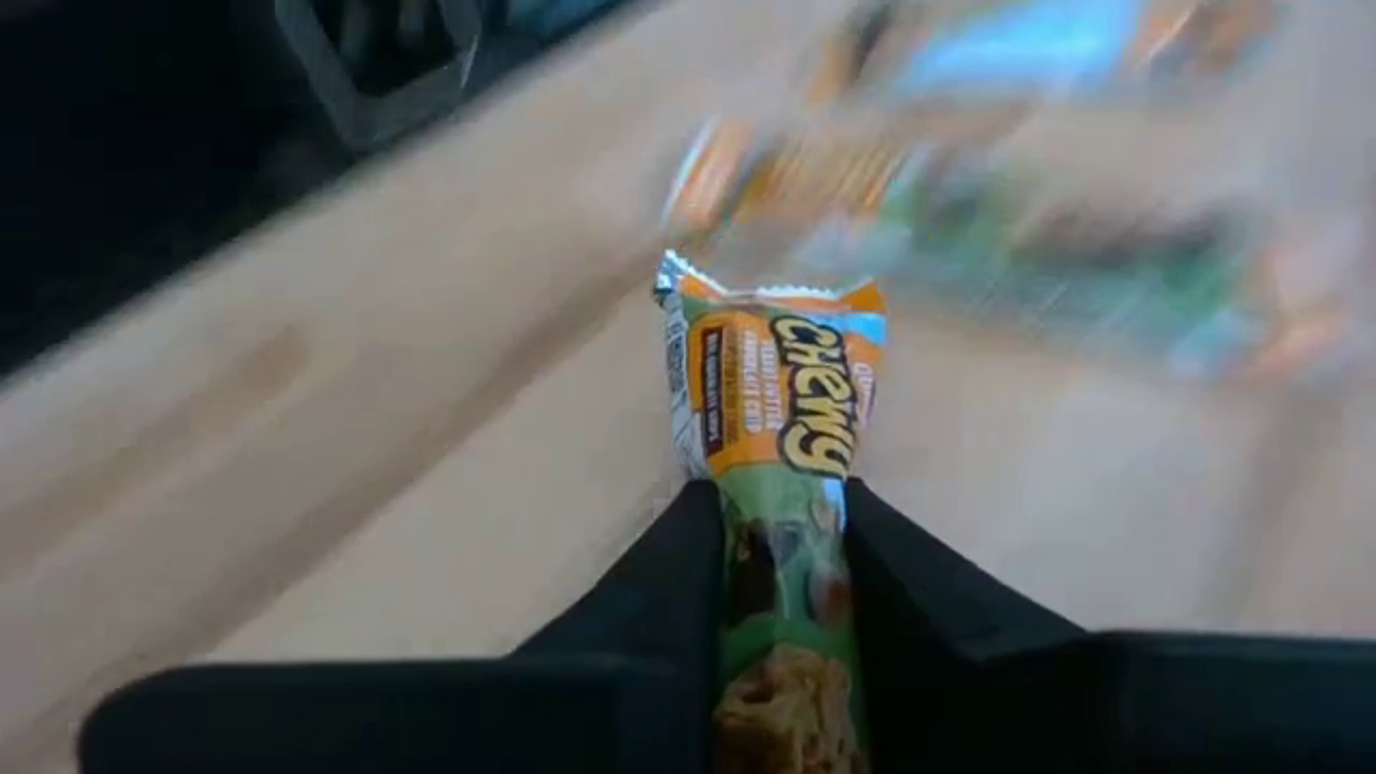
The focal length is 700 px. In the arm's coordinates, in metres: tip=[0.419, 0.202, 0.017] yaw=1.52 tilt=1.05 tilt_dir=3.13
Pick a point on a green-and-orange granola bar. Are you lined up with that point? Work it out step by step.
Green-and-orange granola bar: pixel (779, 420)
Spot straight below the gripper: (767, 509)
Offset right in the image ≈ 0.002 m
Offset up in the image ≈ 0.005 m
Image right, in the arm's axes = (cos(yaw), sin(yaw)) = (cos(1.52), sin(1.52)) = (0.051, 0.999)
Image up, in the arm's axes = (-sin(yaw), cos(yaw)) = (-0.999, 0.051)
Move = offset right × image right + offset up × image up = 0.002 × (0.051, 0.999) + 0.005 × (-0.999, 0.051) = (-0.005, 0.002) m
New position = tip + move = (0.419, 0.202) + (-0.005, 0.002) = (0.414, 0.204) m
Length of the move = √((-0.005)² + 0.002²) = 0.005 m
Lined up (within 0.02 m)? 0.005 < 0.02, so yes
